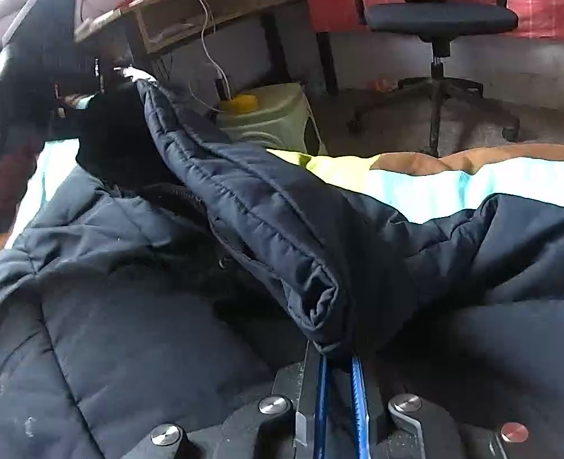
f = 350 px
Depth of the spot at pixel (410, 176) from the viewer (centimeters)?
28.1
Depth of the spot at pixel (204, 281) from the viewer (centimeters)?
18.6
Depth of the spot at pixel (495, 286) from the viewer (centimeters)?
15.4
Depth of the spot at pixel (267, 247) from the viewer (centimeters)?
10.8
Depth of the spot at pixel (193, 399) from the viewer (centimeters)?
12.1
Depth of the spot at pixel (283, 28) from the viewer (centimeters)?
161.8
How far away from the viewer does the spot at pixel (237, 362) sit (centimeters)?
13.8
